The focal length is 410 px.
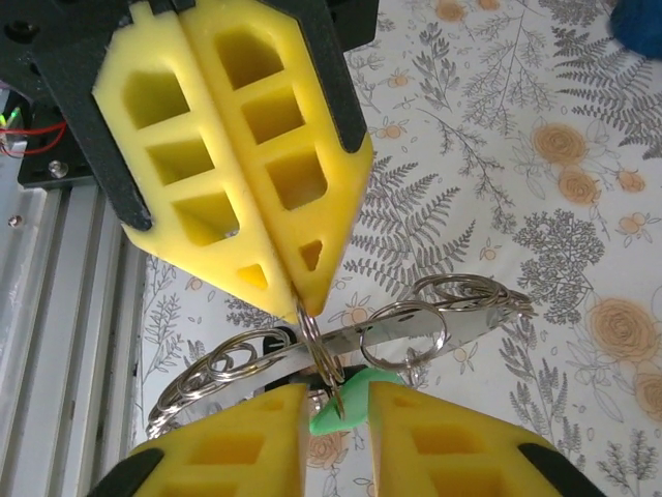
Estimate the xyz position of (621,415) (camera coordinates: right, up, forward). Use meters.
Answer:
(0.166, -0.097, 0.230)

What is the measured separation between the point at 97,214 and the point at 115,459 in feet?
0.578

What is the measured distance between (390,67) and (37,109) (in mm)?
308

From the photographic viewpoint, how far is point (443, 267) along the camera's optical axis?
0.903 ft

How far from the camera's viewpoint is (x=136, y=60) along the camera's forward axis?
73 mm

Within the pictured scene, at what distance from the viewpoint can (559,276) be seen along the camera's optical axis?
10.54 inches

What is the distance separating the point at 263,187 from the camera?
0.260ft

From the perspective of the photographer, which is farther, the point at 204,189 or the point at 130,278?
the point at 130,278

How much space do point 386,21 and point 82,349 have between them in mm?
379

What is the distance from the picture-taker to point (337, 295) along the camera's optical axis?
10.66 inches

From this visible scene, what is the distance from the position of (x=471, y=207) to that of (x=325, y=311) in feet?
0.427

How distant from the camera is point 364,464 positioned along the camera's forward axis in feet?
0.744

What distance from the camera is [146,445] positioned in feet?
0.216

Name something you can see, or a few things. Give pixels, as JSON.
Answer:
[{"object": "green key", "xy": [347, 409]}]

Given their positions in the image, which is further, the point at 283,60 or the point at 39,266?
the point at 39,266

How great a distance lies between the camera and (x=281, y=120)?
0.268 ft

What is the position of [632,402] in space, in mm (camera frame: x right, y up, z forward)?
(174, -90, 233)
